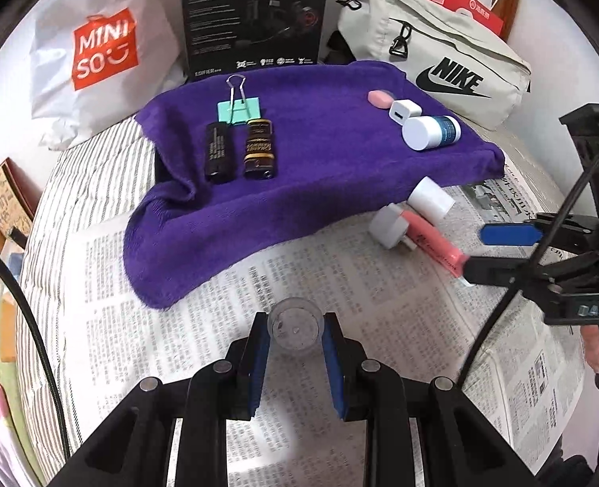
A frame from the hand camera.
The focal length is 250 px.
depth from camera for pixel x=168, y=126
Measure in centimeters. 18.0 cm
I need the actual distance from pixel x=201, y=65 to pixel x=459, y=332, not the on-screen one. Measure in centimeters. 43.9 cm
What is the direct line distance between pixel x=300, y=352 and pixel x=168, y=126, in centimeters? 21.1 cm
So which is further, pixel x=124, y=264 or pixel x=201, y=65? Pixel x=201, y=65
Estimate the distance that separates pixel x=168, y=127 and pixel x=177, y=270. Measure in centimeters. 14.1 cm
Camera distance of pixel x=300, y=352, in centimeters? 11.7 cm
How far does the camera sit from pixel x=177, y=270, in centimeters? 12.4 cm
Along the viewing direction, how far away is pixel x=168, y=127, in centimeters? 17.9 cm
